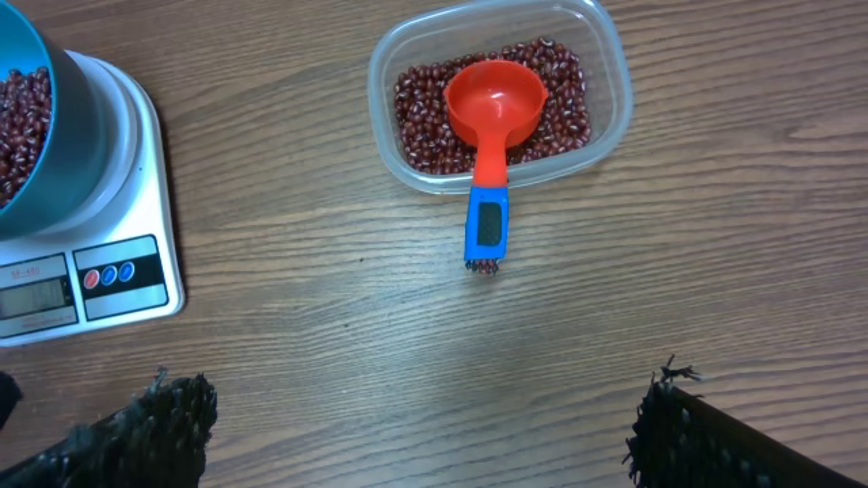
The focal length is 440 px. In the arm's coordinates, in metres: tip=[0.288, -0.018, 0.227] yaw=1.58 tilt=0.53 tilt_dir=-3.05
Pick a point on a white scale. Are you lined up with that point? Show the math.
White scale: at (88, 271)
Where the gripper would land: (447, 321)
Offset right in the picture: about -0.274 m
Offset up in the picture: about 0.036 m
Picture right, in the arm's axes = (cos(yaw), sin(yaw)) = (cos(1.58), sin(1.58)) = (-0.009, 1.000)
Picture up, in the arm's axes = (-sin(yaw), cos(yaw)) = (-1.000, -0.009)
Move = offset right * picture right + offset up * picture up = -0.274 * (-0.009, 1.000) + 0.036 * (-1.000, -0.009) = (-0.034, -0.274) m
Target = tip + move = (0.288, -0.018) + (-0.034, -0.274) = (0.254, -0.292) m
Distance to move = sqrt((-0.034)^2 + (-0.274)^2) = 0.276 m
Lined up (within 0.02 m)? 0.276 >= 0.02, so no
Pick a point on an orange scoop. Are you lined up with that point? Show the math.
Orange scoop: at (495, 92)
Where the gripper would land: (447, 321)
Offset right in the picture: about 0.035 m
Offset up in the picture: about 0.165 m
Picture right, in the arm's axes = (cos(yaw), sin(yaw)) = (cos(1.58), sin(1.58)) = (-0.009, 1.000)
Picture up, in the arm's axes = (-sin(yaw), cos(yaw)) = (-1.000, -0.009)
Move = offset right * picture right + offset up * picture up = 0.035 * (-0.009, 1.000) + 0.165 * (-1.000, -0.009) = (-0.165, 0.034) m
Target = tip + move = (0.288, -0.018) + (-0.165, 0.034) = (0.123, 0.016) m
Distance to move = sqrt((-0.165)^2 + 0.034^2) = 0.168 m
Lined up (within 0.02 m)? 0.168 >= 0.02, so no
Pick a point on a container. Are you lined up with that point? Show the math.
Container: at (471, 27)
Where the gripper would land: (447, 321)
Offset right in the picture: about 0.016 m
Offset up in the picture: about 0.197 m
Picture right, in the arm's axes = (cos(yaw), sin(yaw)) = (cos(1.58), sin(1.58)) = (-0.009, 1.000)
Picture up, in the arm's axes = (-sin(yaw), cos(yaw)) = (-1.000, -0.009)
Move = offset right * picture right + offset up * picture up = 0.016 * (-0.009, 1.000) + 0.197 * (-1.000, -0.009) = (-0.197, 0.014) m
Target = tip + move = (0.288, -0.018) + (-0.197, 0.014) = (0.091, -0.004) m
Distance to move = sqrt((-0.197)^2 + 0.014^2) = 0.197 m
Lined up (within 0.02 m)? 0.197 >= 0.02, so no
